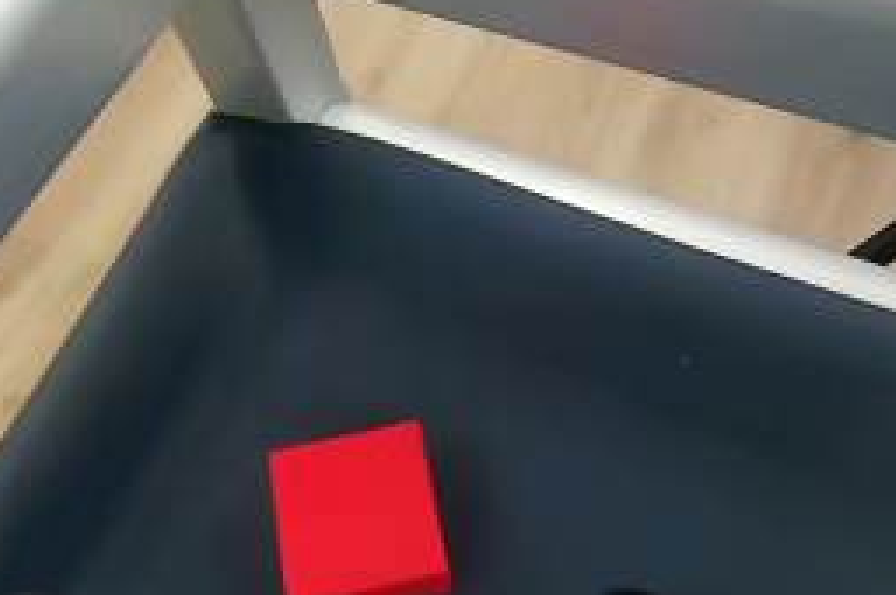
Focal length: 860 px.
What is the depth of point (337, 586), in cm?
15.4
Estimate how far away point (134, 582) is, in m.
0.186
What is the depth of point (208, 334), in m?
0.209
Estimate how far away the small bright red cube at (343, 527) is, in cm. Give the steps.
True size ≈ 3.0 cm
Edge pixels: (276, 541), (437, 508)
Size in the image = sqrt((437 - 276)^2 + (541 - 508)^2) = 164 px
Depth = focal length * true size / size in the image = 860 * 3.0 / 164 = 15.7 cm
